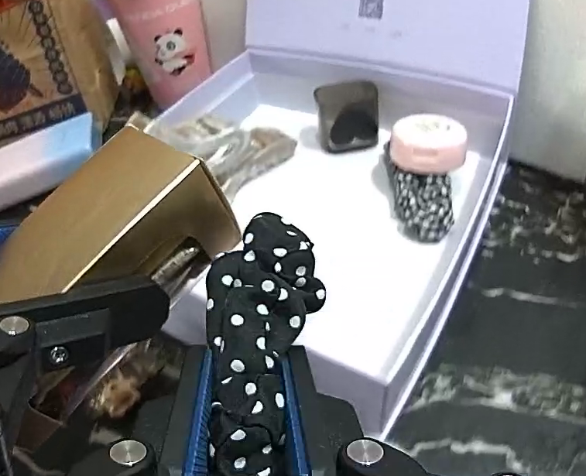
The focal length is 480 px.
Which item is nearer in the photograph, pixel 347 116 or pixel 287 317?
pixel 287 317

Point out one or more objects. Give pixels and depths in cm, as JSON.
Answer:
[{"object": "polka-dot scrunchie", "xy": [256, 364], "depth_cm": 10.5}]

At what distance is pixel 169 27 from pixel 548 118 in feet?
1.010

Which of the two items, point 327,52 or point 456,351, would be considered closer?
point 456,351

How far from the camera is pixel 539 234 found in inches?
10.96

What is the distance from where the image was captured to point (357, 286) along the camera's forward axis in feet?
0.880

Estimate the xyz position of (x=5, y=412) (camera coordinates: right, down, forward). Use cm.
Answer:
(-5.1, 3.2, 7.0)

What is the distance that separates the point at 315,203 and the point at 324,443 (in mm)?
244

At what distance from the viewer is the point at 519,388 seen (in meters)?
0.213

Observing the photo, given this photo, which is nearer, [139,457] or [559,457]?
[139,457]

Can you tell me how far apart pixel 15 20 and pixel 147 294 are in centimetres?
35.9

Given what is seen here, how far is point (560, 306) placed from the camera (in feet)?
0.790

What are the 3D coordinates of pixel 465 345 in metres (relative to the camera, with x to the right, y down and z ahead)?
(0.092, 0.056, 0.236)

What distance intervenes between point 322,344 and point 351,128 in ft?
0.539

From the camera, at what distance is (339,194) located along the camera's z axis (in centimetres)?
32.2

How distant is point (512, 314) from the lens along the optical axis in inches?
9.57

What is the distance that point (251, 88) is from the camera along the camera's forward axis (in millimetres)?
397

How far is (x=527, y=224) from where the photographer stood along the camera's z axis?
0.286 meters
